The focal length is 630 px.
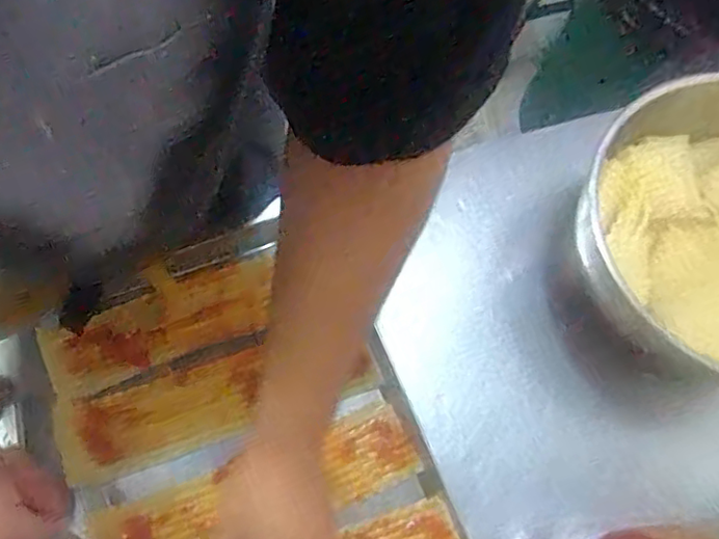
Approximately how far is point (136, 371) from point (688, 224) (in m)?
0.56

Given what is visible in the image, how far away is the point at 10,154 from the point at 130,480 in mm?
370

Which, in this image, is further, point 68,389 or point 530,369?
point 530,369

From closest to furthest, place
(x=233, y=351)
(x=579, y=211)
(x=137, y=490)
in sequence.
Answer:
(x=137, y=490) < (x=233, y=351) < (x=579, y=211)

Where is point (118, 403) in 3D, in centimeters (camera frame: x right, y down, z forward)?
(-23.1, 12.9, 57.0)

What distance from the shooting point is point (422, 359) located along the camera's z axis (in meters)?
0.67

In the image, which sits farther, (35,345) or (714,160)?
(714,160)

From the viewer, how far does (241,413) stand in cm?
58.2

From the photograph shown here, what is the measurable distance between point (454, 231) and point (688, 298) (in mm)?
224

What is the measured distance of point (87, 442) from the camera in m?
0.55

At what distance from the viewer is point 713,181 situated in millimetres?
710

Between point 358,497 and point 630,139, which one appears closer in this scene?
point 358,497

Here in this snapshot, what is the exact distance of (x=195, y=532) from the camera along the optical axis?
53.9 cm

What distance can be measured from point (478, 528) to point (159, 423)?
1.024 ft

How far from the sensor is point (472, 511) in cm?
60.1

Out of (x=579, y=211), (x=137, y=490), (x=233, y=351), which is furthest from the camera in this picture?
(x=579, y=211)

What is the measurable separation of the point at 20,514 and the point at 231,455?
0.711 feet

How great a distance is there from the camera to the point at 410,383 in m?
0.65

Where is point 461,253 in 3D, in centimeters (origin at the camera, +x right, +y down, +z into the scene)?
(10.4, -1.5, 70.5)

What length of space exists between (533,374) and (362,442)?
0.19 metres

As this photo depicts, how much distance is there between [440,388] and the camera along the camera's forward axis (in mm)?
653

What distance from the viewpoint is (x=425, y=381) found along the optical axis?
0.66m

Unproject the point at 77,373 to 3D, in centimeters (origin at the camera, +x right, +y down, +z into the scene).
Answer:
(-27.0, 10.0, 56.5)
